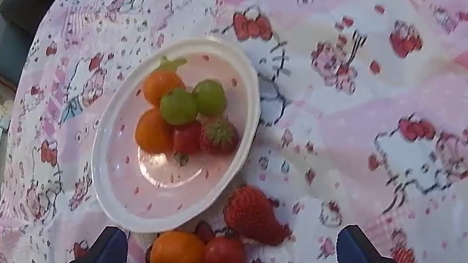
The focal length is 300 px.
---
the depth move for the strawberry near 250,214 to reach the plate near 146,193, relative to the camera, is farther
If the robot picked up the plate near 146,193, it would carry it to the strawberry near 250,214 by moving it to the right in the frame.
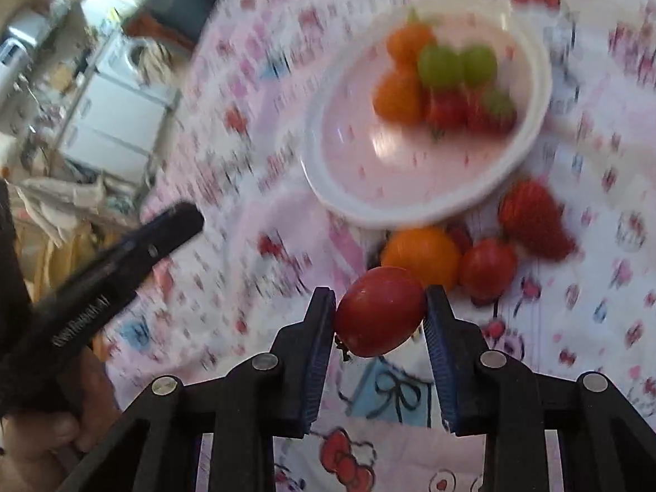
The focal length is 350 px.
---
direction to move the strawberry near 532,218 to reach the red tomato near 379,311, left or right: left
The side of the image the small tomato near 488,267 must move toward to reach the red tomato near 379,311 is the left.
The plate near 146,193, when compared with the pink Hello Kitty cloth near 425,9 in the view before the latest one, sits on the left.
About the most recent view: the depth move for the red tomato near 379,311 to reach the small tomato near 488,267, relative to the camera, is farther
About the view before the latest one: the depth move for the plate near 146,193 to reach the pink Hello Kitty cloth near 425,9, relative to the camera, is closer
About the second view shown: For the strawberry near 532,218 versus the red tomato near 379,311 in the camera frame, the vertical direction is up.
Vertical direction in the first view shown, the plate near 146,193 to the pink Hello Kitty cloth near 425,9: up.
